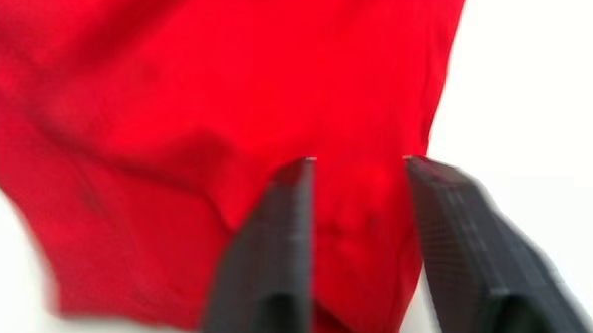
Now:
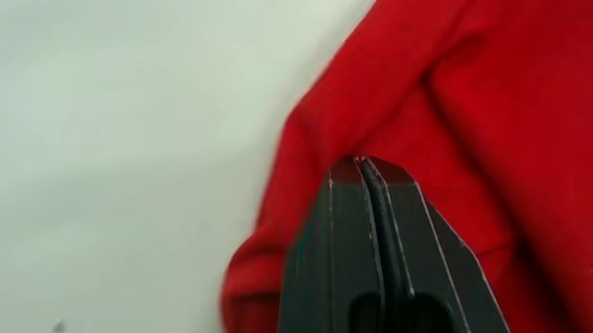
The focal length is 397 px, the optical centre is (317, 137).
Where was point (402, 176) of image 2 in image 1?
on the gripper
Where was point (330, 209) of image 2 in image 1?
on the gripper
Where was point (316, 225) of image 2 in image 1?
on the gripper
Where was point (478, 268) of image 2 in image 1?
on the gripper
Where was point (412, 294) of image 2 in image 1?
on the gripper
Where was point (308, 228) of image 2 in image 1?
on the gripper
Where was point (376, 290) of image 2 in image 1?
on the gripper
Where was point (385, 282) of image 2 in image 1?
on the gripper
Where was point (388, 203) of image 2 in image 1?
on the gripper
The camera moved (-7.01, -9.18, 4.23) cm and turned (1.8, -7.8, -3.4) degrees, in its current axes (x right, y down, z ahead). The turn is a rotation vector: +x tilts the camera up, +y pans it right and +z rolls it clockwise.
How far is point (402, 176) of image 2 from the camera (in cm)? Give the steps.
In image 1: it moves with the camera, so can't triangulate
Estimated depth: about 7.7 cm
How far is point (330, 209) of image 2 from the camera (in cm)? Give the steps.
In image 1: it moves with the camera, so can't triangulate
Estimated depth: about 6.8 cm
